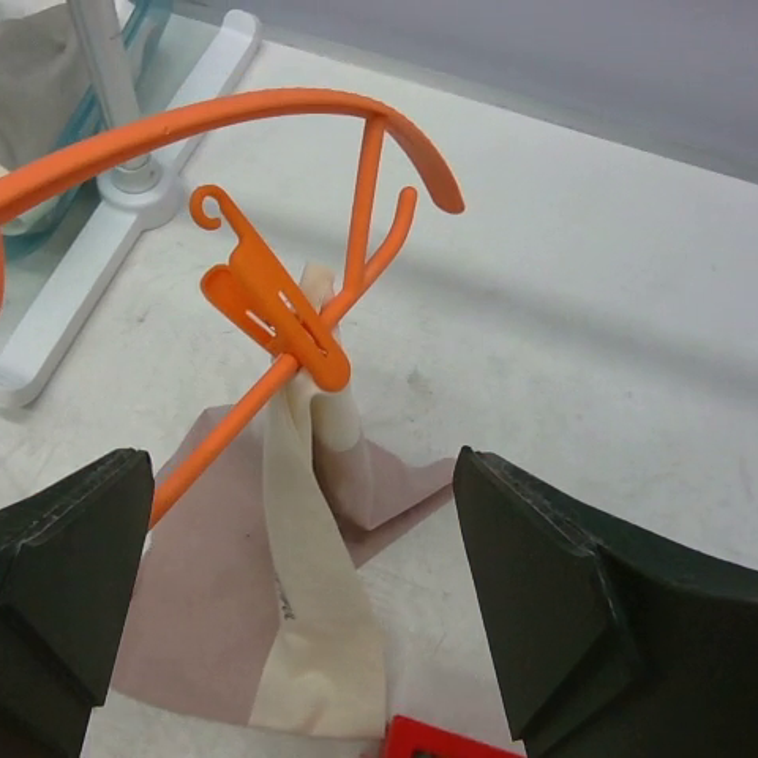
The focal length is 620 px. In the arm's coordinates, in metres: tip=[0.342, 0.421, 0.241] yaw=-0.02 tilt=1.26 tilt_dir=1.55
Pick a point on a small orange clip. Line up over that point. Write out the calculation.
Small orange clip: at (251, 288)
Going straight down, the gripper lands at: (293, 561)
Gap right in the image ≈ -0.013 m
Gap up in the image ≈ 0.058 m
Image right, in the arm's axes = (cos(yaw), sin(yaw)) = (cos(-0.02), sin(-0.02)) = (1.000, -0.020)
Image up, in the arm's axes = (-sin(yaw), cos(yaw)) = (0.020, 1.000)
Move = gap right × image right + gap up × image up = -0.013 × (1.000, -0.020) + 0.058 × (0.020, 1.000) = (-0.012, 0.058) m
New position = tip + move = (0.342, 0.421) + (-0.012, 0.058) = (0.330, 0.479) m
Length of the move = √((-0.012)² + 0.058²) = 0.059 m
Lined up already (within 0.02 m)? 0.059 ≥ 0.02, so no
